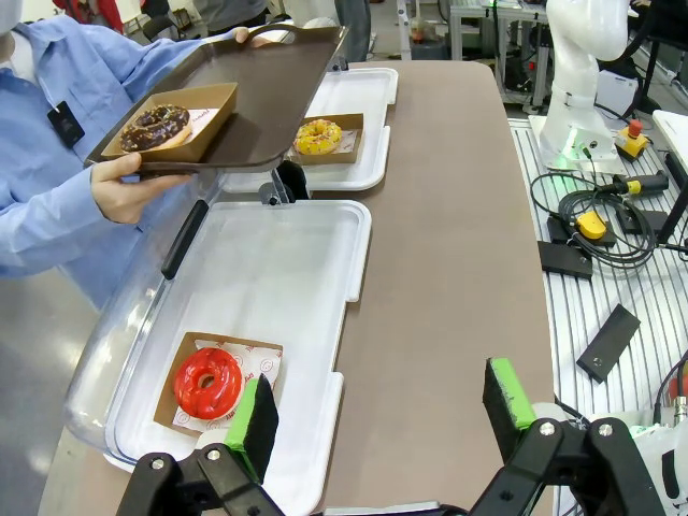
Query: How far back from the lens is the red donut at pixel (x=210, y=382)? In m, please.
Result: 0.427
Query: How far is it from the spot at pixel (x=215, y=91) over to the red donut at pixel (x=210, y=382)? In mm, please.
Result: 353
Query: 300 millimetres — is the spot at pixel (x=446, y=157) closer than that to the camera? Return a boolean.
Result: false
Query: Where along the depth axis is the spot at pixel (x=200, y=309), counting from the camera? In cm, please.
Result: 51.2
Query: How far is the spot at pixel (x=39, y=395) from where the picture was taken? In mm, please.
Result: 1393
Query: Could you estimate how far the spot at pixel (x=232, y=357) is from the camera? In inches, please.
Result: 17.0
